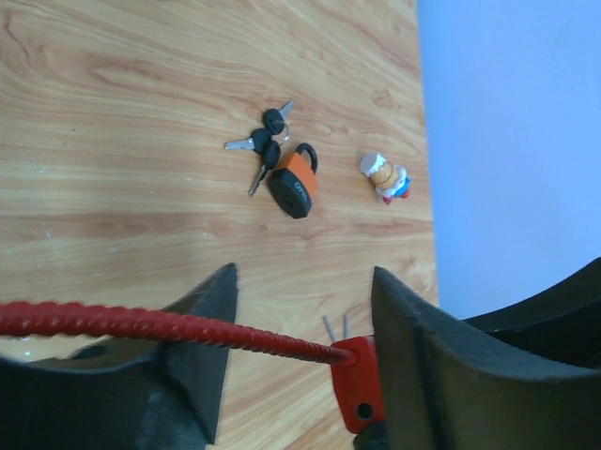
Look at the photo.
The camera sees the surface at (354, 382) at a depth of 15 centimeters.
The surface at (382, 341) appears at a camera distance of 12 centimeters.
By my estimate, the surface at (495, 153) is 67 centimeters from the camera.
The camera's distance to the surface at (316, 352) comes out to 12 centimeters.
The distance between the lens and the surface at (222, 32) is 32 centimeters.
